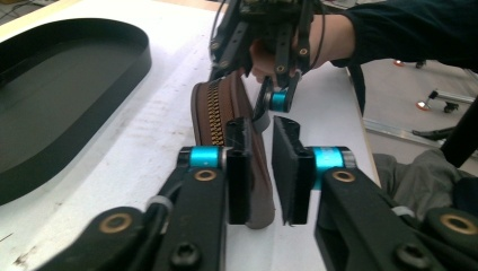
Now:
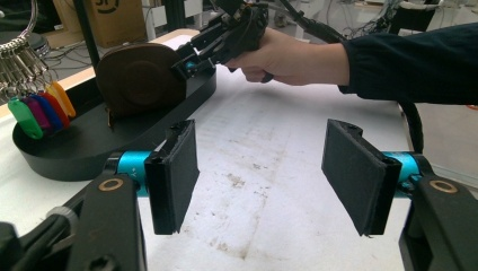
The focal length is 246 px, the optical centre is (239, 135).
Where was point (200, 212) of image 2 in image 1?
hidden
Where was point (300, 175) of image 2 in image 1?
hidden
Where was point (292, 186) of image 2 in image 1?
hidden
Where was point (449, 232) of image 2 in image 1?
on the gripper
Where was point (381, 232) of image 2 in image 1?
on the gripper
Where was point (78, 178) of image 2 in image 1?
out of view
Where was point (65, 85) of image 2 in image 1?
out of view
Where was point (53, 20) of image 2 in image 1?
out of view
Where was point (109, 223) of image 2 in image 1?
on the gripper
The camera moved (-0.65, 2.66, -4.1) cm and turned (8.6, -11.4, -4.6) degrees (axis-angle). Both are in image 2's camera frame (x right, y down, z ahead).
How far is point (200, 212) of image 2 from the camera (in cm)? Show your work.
Same point in image 1: hidden, so can't triangulate
Estimated depth ≈ 22.0 cm
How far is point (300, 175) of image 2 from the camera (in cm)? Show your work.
Same point in image 1: hidden, so can't triangulate
Estimated depth ≈ 26.1 cm
